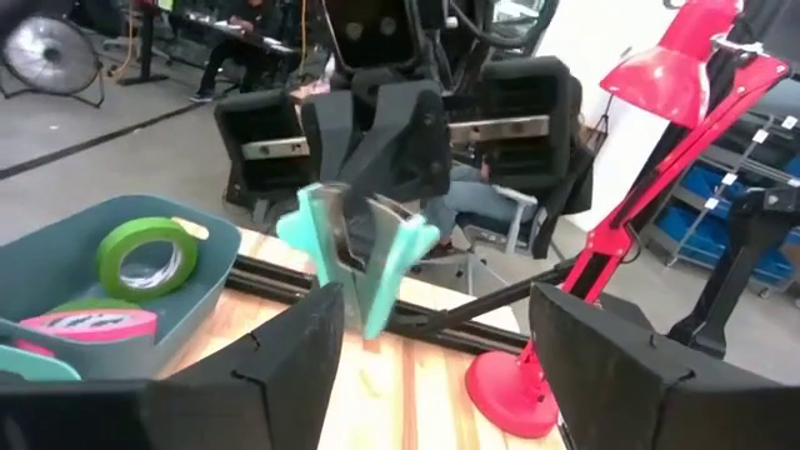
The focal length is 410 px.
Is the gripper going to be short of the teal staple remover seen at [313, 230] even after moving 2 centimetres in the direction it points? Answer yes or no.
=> yes
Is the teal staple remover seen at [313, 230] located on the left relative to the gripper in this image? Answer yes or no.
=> yes
